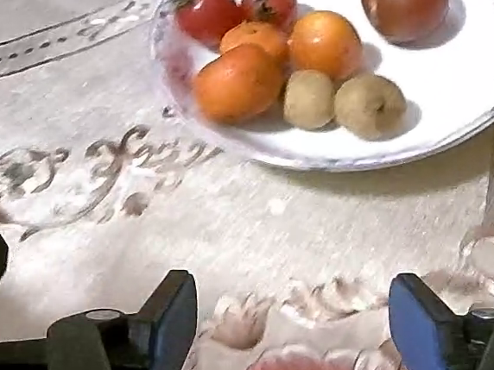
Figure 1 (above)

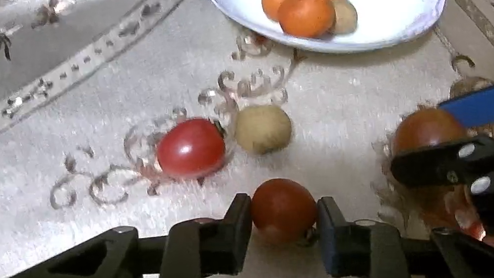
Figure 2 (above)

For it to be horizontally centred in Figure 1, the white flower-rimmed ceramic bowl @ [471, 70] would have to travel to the left.
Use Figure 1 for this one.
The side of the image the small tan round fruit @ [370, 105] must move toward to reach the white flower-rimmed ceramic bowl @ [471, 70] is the right.
